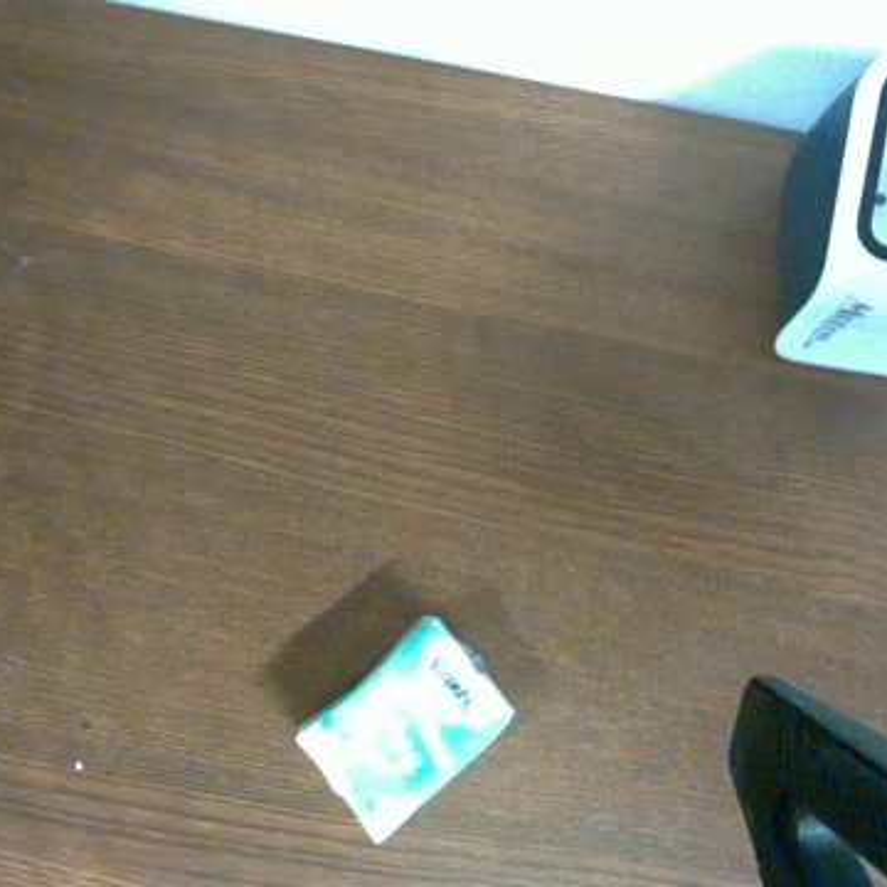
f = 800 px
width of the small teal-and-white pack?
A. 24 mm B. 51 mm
B
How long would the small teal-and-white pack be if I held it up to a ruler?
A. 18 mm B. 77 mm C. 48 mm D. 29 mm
B
